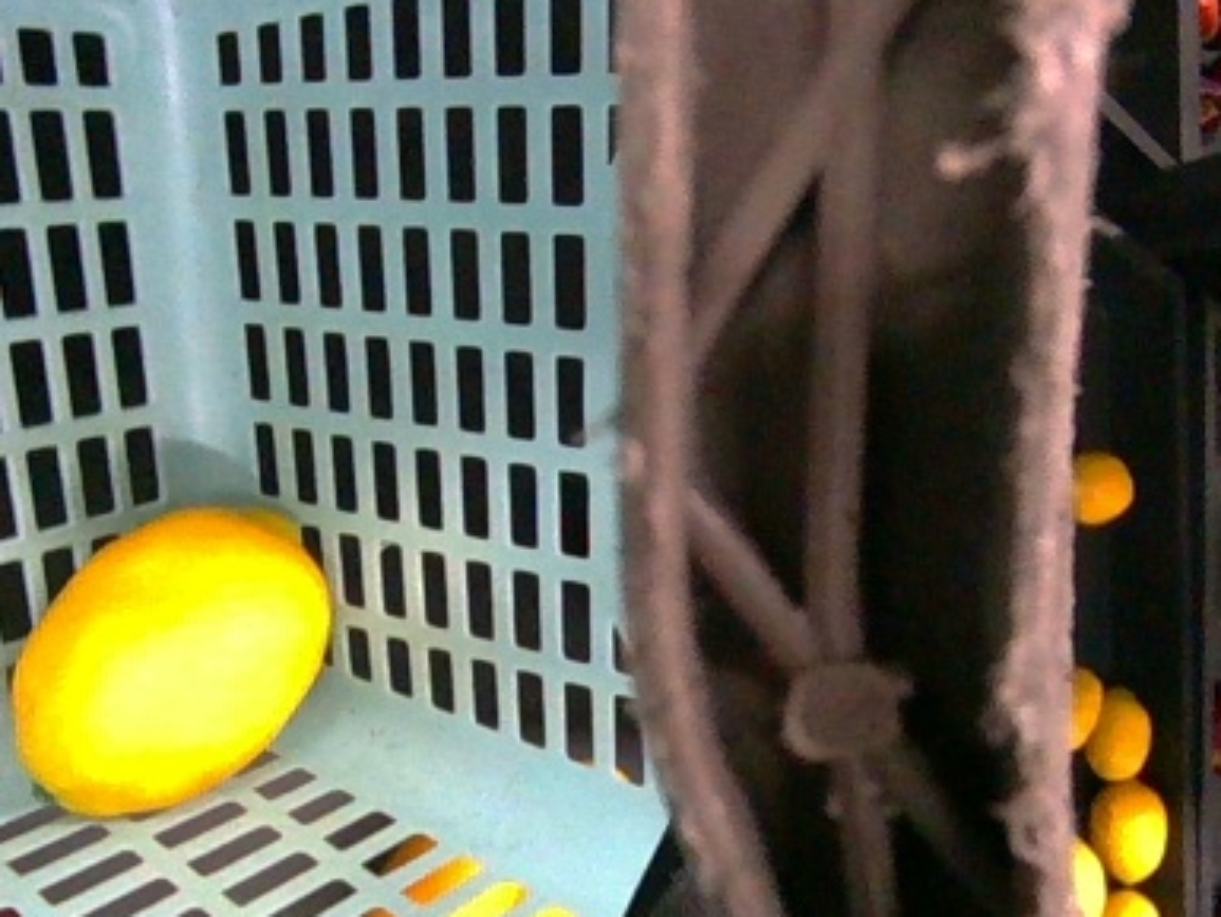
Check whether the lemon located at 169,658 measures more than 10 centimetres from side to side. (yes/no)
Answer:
no
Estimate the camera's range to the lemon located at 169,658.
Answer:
That's 29.4 centimetres.
